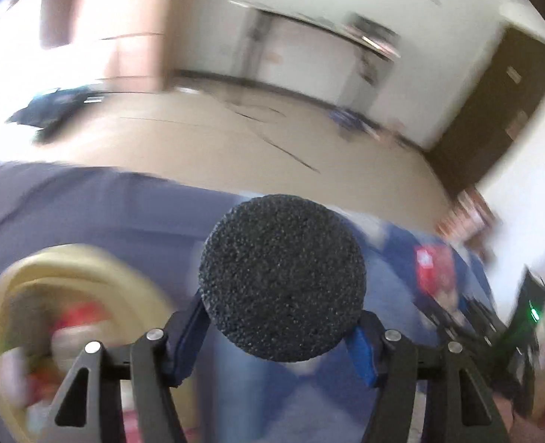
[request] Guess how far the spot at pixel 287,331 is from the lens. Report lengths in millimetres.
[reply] Approx. 77 millimetres
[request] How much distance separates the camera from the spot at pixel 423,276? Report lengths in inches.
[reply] Approx. 12.1 inches
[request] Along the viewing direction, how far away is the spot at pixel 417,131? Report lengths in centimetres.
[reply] Approx. 176.4 centimetres
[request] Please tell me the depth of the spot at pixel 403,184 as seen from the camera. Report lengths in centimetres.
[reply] Approx. 140.0 centimetres
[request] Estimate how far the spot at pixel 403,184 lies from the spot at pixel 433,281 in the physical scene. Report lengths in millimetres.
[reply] Approx. 1352 millimetres
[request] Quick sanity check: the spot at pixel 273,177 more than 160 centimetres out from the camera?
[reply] Nope
